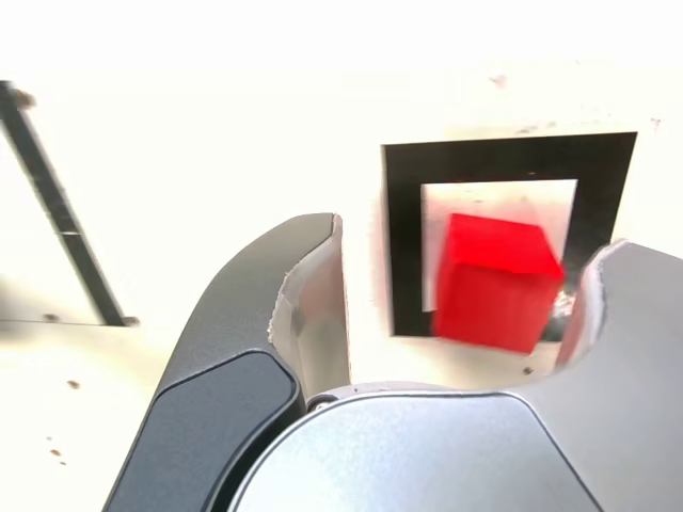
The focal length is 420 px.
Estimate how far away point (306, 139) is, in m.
0.182
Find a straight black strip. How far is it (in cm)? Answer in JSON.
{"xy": [59, 219], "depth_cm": 23.3}
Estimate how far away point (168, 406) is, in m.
0.066
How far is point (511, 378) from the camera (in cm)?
23.1
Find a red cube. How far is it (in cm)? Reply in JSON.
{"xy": [494, 278], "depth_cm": 15.7}
